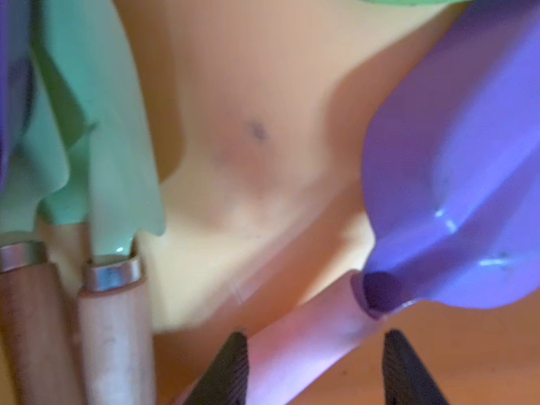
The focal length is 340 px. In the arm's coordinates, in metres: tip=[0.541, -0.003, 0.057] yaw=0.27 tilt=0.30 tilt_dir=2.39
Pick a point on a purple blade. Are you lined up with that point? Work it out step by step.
Purple blade: pixel (534, 111)
Where the gripper would land: (317, 321)
Gap right in the picture ~ 0.054 m
Gap up in the picture ~ 0.062 m
Picture right, in the arm's axes = (cos(yaw), sin(yaw)) = (cos(0.27), sin(0.27)) = (0.964, 0.267)
Picture up, in the arm's axes = (-sin(yaw), cos(yaw)) = (-0.267, 0.964)
Move = gap right * picture right + gap up * picture up = 0.054 * (0.964, 0.267) + 0.062 * (-0.267, 0.964) = (0.036, 0.074) m
Goal = tip + move = (0.541, -0.003) + (0.036, 0.074) = (0.577, 0.071) m
Distance to move = sqrt(0.036**2 + 0.074**2) = 0.082 m
Lined up (within 0.02 m)? 0.082 >= 0.02, so no
